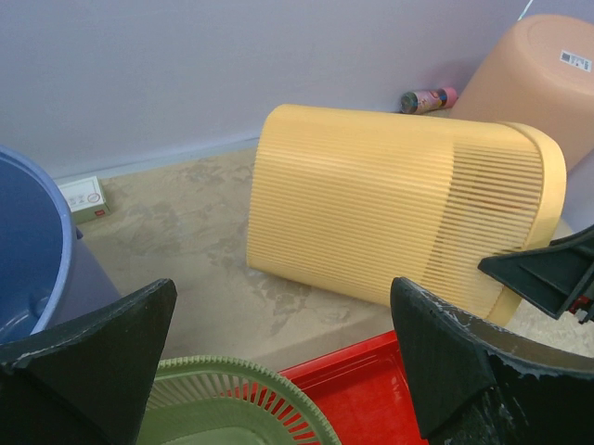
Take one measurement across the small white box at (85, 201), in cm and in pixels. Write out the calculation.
True span ≈ 6.3 cm
Edge pixels: (78, 180), (91, 219)
Apparent span = √((91 - 78)² + (219 - 180)²) = 41 px
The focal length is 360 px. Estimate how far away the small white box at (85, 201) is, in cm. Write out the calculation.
Distance from the camera = focal length · true span / apparent span = 360 · 6.3 / 41 = 55.3 cm
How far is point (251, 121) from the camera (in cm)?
66.4
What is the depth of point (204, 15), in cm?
48.0
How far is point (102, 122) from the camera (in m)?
0.55
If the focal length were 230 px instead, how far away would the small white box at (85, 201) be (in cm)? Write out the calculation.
Distance from the camera = focal length · true span / apparent span = 230 · 6.3 / 41 = 35.3 cm
